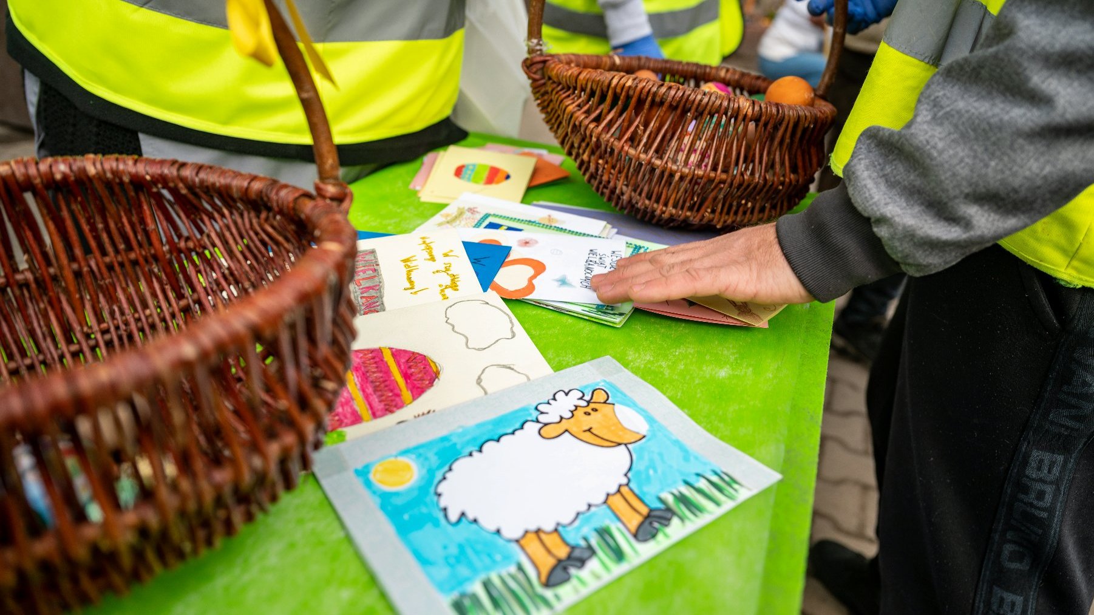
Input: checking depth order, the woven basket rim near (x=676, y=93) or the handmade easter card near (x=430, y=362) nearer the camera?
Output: the handmade easter card
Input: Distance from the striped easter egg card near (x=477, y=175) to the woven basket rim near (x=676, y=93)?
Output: About 0.292 metres apart.
